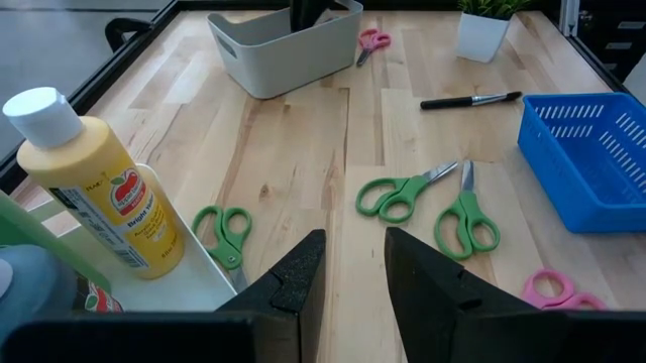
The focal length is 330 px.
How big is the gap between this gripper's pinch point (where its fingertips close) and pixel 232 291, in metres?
0.168

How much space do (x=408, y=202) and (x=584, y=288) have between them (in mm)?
158

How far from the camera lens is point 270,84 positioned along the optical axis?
43.3 cm

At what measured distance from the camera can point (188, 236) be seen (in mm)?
285

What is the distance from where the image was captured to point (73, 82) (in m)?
2.212

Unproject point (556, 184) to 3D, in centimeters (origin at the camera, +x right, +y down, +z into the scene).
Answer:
(21.8, 0.0, 30.6)

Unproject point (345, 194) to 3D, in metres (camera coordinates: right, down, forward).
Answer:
(0.021, 0.010, 0.338)

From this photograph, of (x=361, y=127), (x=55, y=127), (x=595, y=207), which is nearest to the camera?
(x=55, y=127)

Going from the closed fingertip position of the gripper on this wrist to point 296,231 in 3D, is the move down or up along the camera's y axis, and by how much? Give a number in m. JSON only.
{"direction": "down", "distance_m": 0.025}

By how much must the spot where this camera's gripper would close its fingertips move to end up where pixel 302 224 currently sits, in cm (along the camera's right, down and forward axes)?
(-3.3, 1.9, 20.6)

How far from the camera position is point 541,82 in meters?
0.465

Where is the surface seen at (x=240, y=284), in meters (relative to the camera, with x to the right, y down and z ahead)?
(-0.071, 0.084, 0.272)

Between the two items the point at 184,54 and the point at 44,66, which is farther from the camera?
the point at 44,66

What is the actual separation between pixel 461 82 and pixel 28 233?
0.497 metres

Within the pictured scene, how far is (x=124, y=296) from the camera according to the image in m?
0.268

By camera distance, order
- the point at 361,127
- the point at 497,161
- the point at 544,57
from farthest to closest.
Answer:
1. the point at 544,57
2. the point at 361,127
3. the point at 497,161

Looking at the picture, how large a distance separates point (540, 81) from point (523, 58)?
64 millimetres

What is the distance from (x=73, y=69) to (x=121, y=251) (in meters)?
2.812

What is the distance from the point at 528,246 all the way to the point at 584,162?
0.482 feet

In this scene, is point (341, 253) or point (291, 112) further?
point (291, 112)

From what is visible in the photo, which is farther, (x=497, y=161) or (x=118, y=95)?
(x=118, y=95)

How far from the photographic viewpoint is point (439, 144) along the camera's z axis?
1.256ft

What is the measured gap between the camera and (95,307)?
179 millimetres

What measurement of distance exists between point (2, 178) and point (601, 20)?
0.963 metres

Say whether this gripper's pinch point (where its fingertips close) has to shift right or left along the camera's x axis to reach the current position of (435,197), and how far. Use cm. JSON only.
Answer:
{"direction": "right", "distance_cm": 10.2}

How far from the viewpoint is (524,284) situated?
26.8 centimetres

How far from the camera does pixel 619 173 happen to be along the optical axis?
33.8 cm
